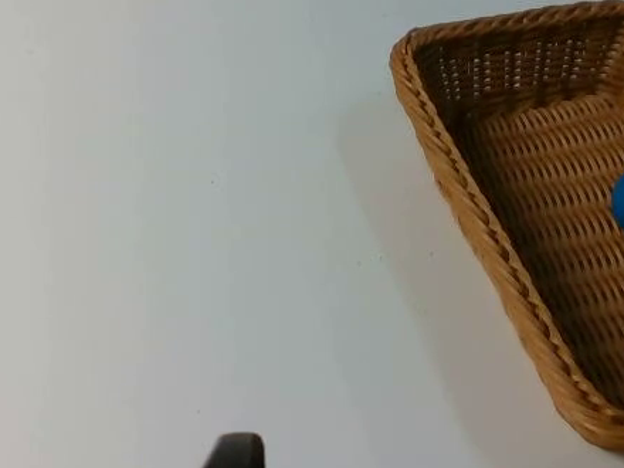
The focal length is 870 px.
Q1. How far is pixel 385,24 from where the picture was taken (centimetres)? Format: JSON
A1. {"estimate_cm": 67.1}

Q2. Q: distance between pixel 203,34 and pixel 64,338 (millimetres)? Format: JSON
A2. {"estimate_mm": 280}

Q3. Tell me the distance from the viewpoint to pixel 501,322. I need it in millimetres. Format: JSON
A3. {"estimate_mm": 488}

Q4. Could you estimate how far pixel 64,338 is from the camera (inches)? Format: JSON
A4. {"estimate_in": 18.6}

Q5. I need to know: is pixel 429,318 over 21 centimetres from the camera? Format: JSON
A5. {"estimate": true}

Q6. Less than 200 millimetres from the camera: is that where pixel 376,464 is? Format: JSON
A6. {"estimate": false}

